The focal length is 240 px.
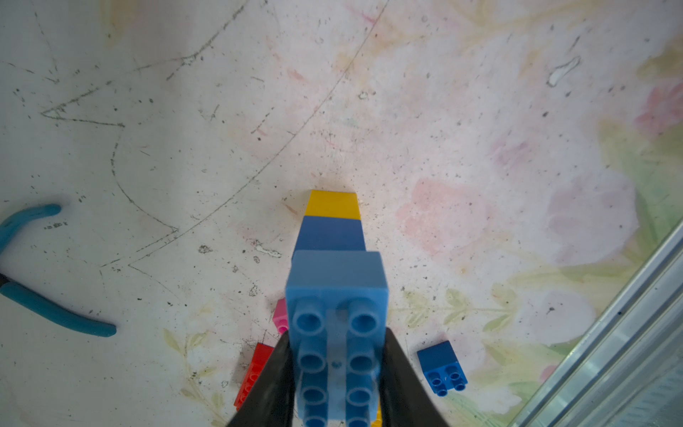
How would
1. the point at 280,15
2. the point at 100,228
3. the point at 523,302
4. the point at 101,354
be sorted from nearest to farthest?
1. the point at 280,15
2. the point at 100,228
3. the point at 523,302
4. the point at 101,354

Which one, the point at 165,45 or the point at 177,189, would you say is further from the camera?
the point at 177,189

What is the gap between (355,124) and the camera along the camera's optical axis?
0.492 ft

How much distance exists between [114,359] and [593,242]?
0.430 meters

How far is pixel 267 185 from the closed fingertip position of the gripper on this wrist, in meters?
0.107

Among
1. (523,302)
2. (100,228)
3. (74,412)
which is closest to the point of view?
(100,228)

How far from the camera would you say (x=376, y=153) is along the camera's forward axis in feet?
0.514

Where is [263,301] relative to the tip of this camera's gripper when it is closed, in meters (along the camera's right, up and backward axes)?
(-0.062, -0.024, -0.109)

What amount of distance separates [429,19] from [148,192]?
0.205 metres

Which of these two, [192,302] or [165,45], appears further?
[192,302]

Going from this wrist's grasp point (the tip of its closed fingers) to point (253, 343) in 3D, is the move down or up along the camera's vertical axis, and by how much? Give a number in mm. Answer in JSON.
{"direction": "down", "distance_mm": 68}

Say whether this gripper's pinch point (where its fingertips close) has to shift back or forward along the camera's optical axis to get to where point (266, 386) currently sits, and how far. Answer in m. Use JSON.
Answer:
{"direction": "back", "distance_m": 0.029}

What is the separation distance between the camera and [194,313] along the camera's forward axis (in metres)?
0.211

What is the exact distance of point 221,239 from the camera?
0.182 metres

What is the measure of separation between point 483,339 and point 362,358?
19.9 cm

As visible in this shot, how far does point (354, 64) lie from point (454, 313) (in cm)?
20.0

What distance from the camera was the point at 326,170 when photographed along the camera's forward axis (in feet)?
0.528

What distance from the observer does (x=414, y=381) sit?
68mm

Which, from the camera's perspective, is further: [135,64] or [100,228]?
[100,228]

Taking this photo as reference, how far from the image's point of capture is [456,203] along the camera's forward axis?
0.169m

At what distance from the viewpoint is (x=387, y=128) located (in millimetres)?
151

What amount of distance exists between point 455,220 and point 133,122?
22.4 cm

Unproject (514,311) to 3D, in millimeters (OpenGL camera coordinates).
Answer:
(153, -84, -206)

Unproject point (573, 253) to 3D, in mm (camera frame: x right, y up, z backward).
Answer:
(183, -33, -184)

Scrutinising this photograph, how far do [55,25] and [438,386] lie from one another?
35.5 centimetres

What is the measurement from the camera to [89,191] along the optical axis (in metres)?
0.168

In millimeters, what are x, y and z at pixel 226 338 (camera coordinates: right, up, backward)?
(-102, -113, -221)
